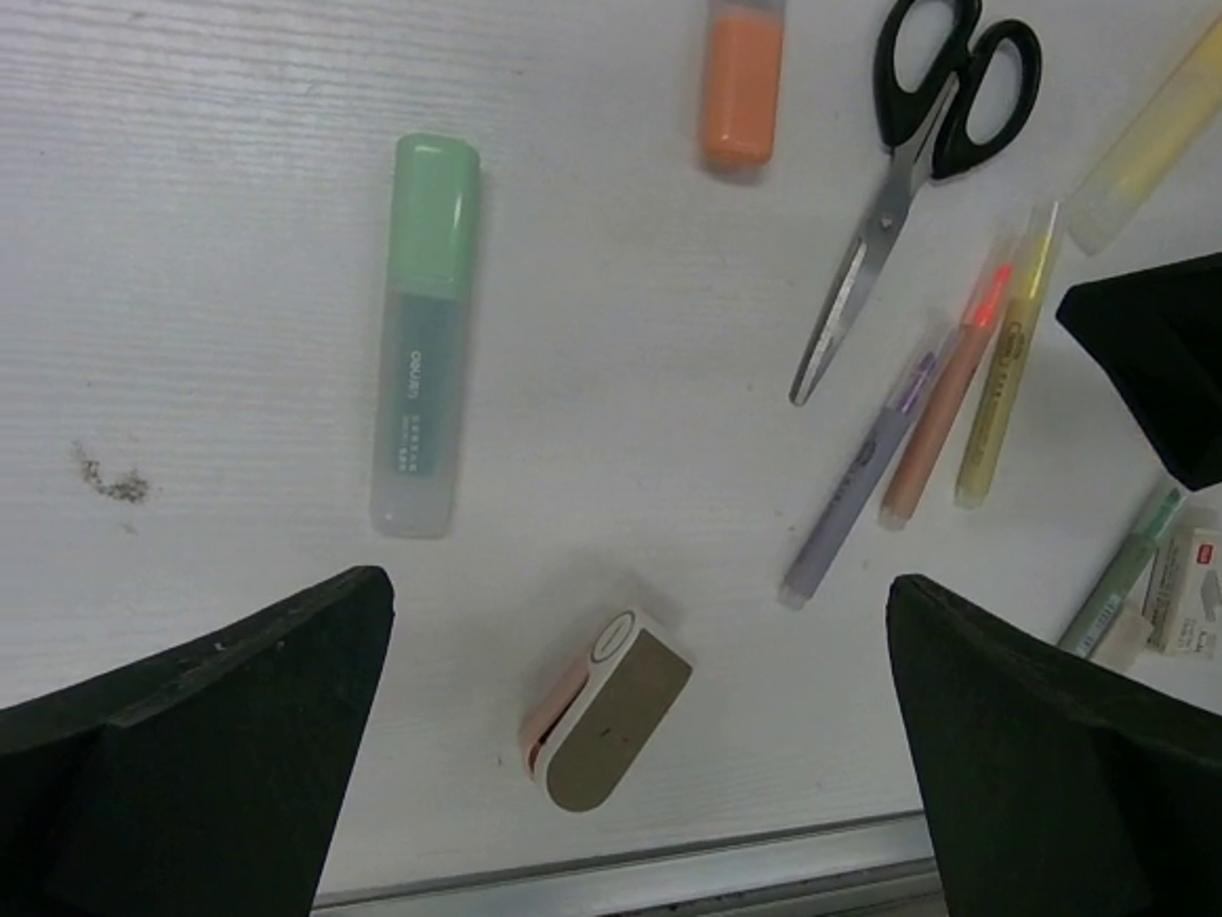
narrower than 3.5 centimeters, the pale-green marker? (yes/no) yes
Can you tell me which is farther away, the metal rail or the beige-and-pink rounded block? the metal rail
Is the pale-green marker or the small white box the nearer one? the pale-green marker
Can you measure the beige-and-pink rounded block located at [604, 707] to the metal rail located at [634, 890]? roughly 10.3 centimeters
From the image, estimate how long the pale-green marker really is. roughly 11.9 centimeters
depth from camera for the green-tipped pen roughly 34.5 centimeters
